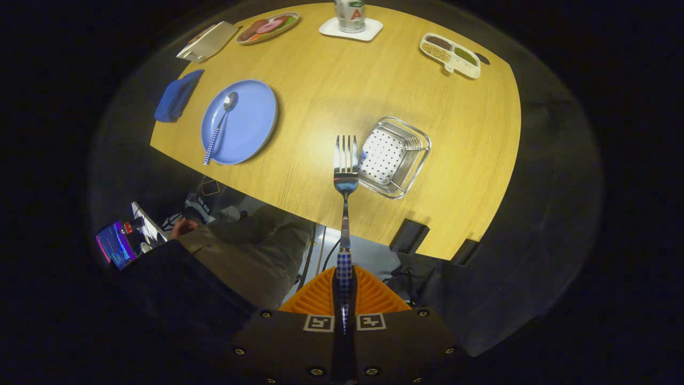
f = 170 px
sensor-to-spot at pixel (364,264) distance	1283 millimetres
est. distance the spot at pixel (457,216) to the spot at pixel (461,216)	9 millimetres
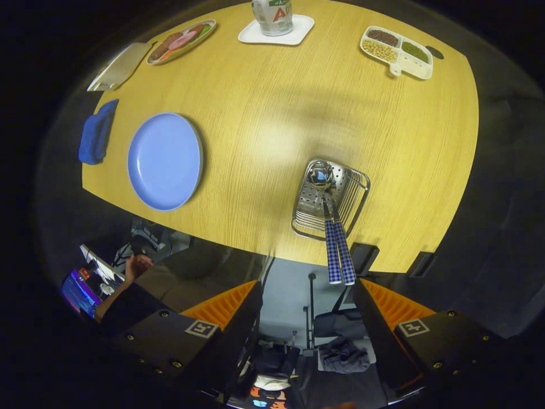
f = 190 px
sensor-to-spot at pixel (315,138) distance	271 millimetres
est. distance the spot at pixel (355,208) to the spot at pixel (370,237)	80 millimetres
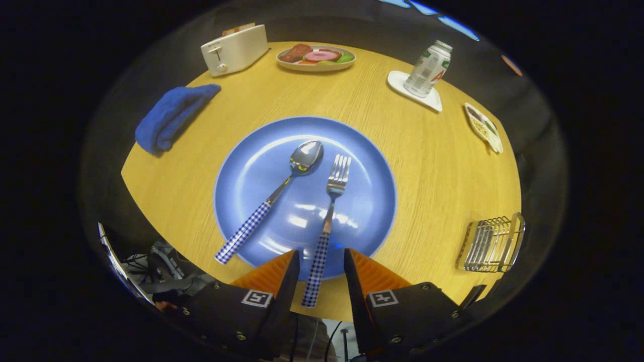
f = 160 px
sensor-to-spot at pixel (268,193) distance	177 millimetres
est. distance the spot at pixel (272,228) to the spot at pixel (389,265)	149 millimetres
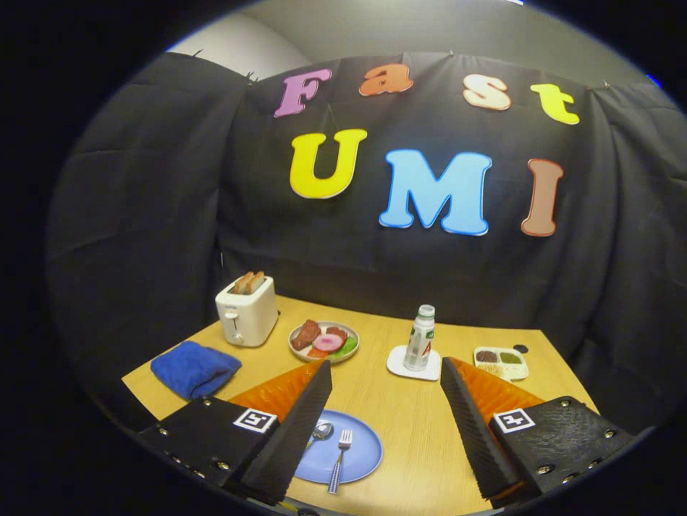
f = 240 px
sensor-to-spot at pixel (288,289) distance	774 millimetres
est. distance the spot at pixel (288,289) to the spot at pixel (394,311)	355 millimetres
